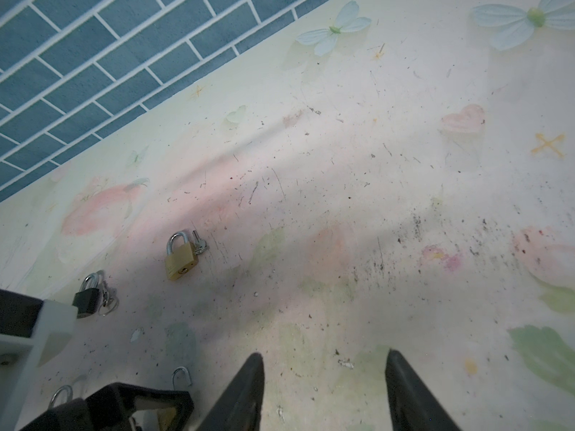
Does the brass padlock seen at <182, 258> fall inside the left half of the frame? yes
If the brass padlock seen at <182, 258> is towed to the left on screen, is it being pulled toward the black padlock seen at <86, 298>? yes
Suppose the picture is rotated 180 degrees. Which side of the gripper would the black padlock seen at <86, 298> then be on, right or left? right
